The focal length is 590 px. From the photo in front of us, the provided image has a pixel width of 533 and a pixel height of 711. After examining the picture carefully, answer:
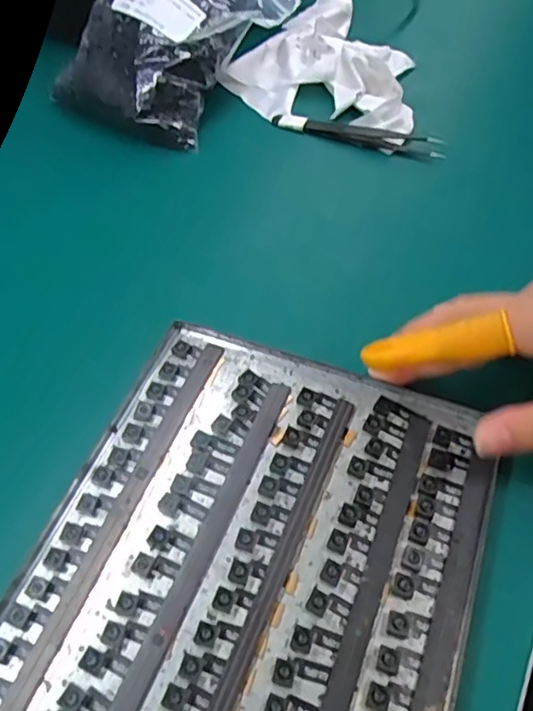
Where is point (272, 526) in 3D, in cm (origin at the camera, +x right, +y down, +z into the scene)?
(0.3, 7.6, 26.5)

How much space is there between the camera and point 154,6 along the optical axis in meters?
0.407

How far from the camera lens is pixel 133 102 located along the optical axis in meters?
0.407

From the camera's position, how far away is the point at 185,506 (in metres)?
0.273

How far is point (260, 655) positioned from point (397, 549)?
0.071 meters

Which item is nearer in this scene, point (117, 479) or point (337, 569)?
point (337, 569)

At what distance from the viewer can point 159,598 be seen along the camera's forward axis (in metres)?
0.252

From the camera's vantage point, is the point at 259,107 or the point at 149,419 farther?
the point at 259,107

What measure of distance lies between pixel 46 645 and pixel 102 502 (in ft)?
0.200

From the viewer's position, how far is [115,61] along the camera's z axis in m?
0.405

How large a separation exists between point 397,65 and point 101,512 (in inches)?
16.15

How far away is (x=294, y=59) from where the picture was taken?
0.465 meters

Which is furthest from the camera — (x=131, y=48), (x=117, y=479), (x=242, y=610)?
(x=131, y=48)

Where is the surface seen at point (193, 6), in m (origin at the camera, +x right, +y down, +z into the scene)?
(-0.053, -0.253, 0.418)

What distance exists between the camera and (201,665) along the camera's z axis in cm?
23.6

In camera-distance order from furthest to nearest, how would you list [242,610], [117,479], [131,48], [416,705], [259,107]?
[259,107] > [131,48] > [117,479] > [242,610] > [416,705]

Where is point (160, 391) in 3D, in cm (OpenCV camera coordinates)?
(-5.5, 1.9, 30.6)

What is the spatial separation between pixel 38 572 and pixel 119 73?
12.81 inches

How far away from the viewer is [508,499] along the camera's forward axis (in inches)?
10.64

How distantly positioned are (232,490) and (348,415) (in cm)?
6.8

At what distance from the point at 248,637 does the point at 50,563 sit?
0.301ft

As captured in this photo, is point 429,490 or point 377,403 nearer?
point 429,490

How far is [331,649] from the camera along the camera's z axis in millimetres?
238
